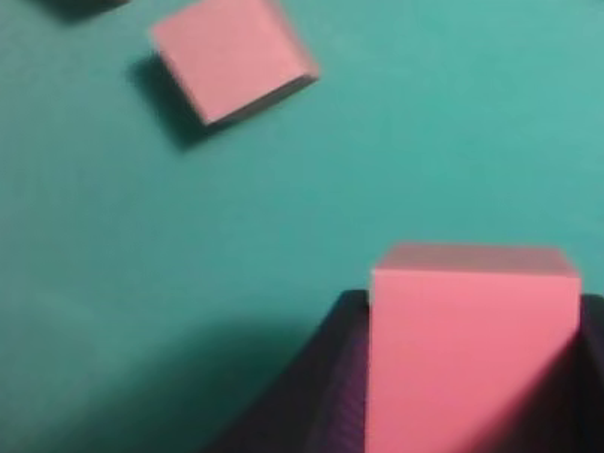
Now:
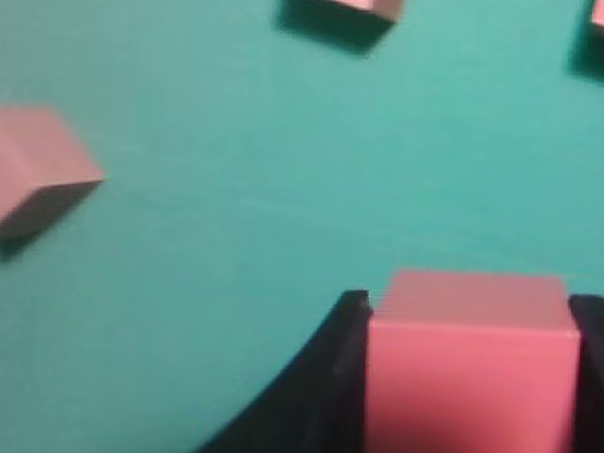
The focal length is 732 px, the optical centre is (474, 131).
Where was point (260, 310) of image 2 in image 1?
[458, 226]
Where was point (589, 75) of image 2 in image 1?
out of view
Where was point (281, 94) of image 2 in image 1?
[517, 15]
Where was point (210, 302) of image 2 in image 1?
[405, 214]
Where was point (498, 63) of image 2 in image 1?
out of view
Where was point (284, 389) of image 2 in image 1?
on the gripper
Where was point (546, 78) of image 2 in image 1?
out of view
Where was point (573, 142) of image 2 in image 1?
out of view
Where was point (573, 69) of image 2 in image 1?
out of view
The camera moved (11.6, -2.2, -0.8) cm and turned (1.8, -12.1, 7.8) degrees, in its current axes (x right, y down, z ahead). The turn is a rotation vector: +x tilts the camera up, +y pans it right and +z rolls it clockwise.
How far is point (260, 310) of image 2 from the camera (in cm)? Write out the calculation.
In image 1: (458, 226)
Lens distortion: small
Without the rotation = (458, 226) rotated by (-1.8, 12.1, -7.8) degrees = (629, 242)
Disparity in x = 629 - 260 = 369 px
Pixels from centre = 629 - 474 = 155 px
Depth = (focal length * move right - pixels from centre * move ahead) / disparity = (732 * 11.6 - 155 * (-0.8)) / 369 = (8491.2 - (-124)) / 369 = 8615.2 / 369 = 23.3 cm
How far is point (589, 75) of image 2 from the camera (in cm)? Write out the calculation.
In image 1: out of view, so can't triangulate
Estimated depth ~ 21.4 cm
